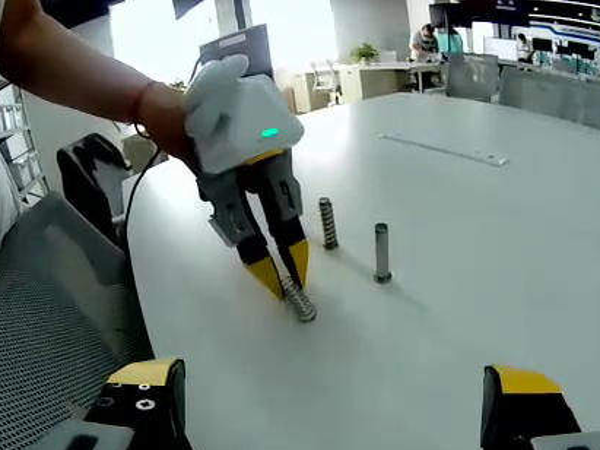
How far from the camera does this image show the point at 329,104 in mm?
4462

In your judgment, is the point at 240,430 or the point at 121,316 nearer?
the point at 240,430

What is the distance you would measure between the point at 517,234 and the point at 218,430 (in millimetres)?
354

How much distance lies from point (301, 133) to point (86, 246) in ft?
1.105

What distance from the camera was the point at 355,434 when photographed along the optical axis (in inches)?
6.32

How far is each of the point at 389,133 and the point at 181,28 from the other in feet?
13.366

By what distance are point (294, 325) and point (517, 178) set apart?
41.6 centimetres

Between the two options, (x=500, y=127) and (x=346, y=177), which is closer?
(x=346, y=177)

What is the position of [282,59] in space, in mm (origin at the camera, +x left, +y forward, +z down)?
(311, 4307, -2555)

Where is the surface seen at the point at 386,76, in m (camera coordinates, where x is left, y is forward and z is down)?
(-1.128, 3.707, -1.994)

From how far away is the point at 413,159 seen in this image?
20.77 inches

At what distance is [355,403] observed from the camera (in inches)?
7.11

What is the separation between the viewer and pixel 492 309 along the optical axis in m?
0.219

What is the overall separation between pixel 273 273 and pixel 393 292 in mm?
108

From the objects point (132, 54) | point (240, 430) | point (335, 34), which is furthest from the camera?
point (335, 34)

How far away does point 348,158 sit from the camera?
1.910 ft

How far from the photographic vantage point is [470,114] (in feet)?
2.580

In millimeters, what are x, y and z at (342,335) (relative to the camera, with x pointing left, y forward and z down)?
(-33, 235, 88)

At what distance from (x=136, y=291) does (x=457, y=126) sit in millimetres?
776

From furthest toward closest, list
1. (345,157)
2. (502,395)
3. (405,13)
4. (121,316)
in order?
(405,13)
(345,157)
(121,316)
(502,395)

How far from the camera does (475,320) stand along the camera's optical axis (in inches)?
8.45

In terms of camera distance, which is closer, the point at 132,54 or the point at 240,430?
the point at 240,430

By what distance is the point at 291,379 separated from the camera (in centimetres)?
20.7
